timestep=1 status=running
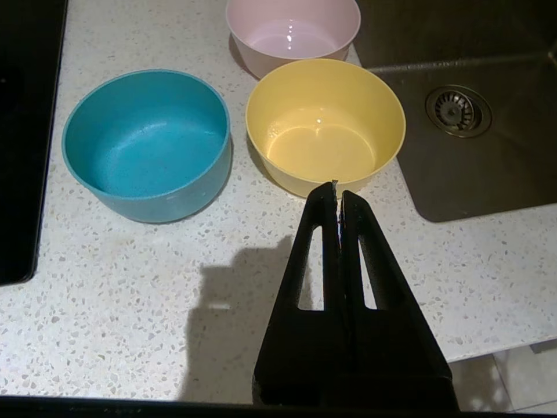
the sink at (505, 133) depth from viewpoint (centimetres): 62.1
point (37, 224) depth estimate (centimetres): 28.1
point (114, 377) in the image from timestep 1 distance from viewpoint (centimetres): 23.8
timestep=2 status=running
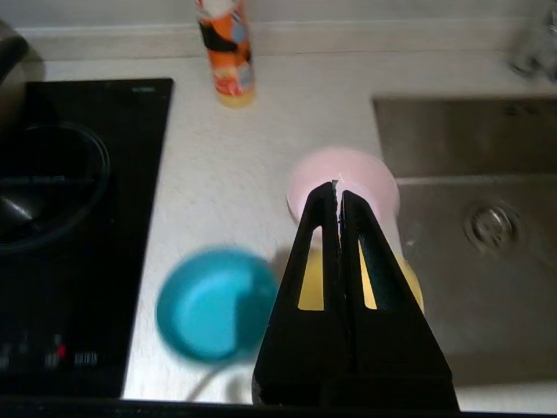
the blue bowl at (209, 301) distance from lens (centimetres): 38.5
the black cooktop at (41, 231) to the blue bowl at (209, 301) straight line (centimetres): 21.3
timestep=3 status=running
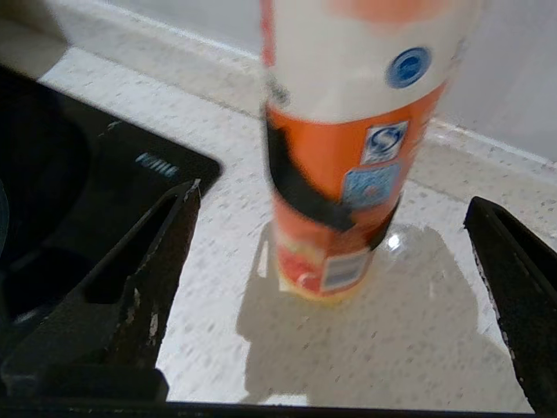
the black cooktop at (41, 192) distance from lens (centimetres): 23.7
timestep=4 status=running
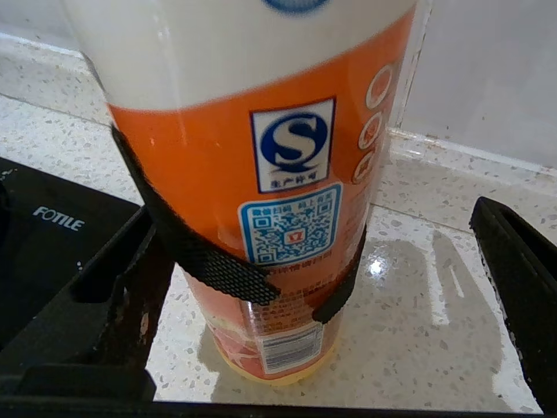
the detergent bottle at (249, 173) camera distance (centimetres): 6.1
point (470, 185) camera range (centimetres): 19.6
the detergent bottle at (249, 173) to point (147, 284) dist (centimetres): 4.8
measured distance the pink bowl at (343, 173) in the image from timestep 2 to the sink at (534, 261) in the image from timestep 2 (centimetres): 44.0
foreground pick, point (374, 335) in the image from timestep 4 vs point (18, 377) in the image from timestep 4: point (18, 377) in the image from timestep 4
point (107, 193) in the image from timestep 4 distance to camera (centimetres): 21.2
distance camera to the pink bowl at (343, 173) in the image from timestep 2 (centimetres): 45.3
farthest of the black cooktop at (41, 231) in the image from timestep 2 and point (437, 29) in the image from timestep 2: point (437, 29) in the image from timestep 2
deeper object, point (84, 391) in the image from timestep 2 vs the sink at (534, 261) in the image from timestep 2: sink at (534, 261) in the image from timestep 2
